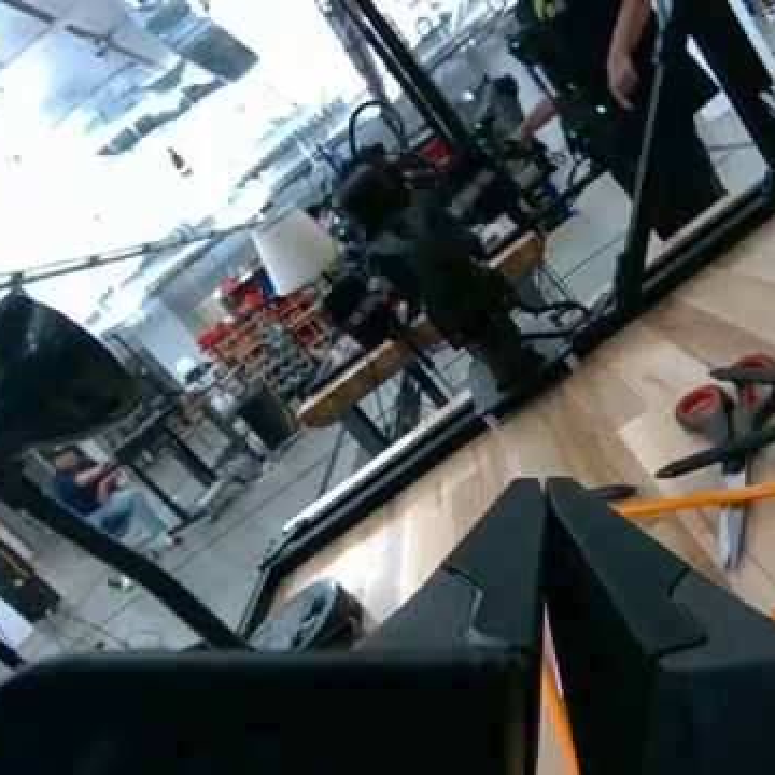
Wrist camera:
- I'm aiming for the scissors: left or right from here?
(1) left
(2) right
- 2
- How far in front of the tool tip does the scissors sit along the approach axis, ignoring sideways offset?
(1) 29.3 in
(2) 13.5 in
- 2
